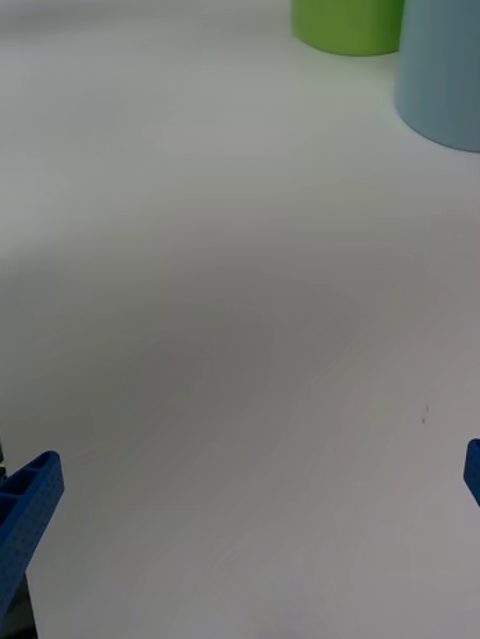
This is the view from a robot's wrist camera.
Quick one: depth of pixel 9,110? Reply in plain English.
Pixel 9,110 lies at roughly 21.1 inches from the camera.
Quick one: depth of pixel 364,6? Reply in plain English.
Pixel 364,6 lies at roughly 20.0 inches from the camera.
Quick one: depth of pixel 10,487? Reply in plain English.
Pixel 10,487 lies at roughly 5.8 inches from the camera.
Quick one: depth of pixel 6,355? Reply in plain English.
Pixel 6,355 lies at roughly 14.3 inches from the camera.
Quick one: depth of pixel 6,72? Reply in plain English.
Pixel 6,72 lies at roughly 22.7 inches from the camera.
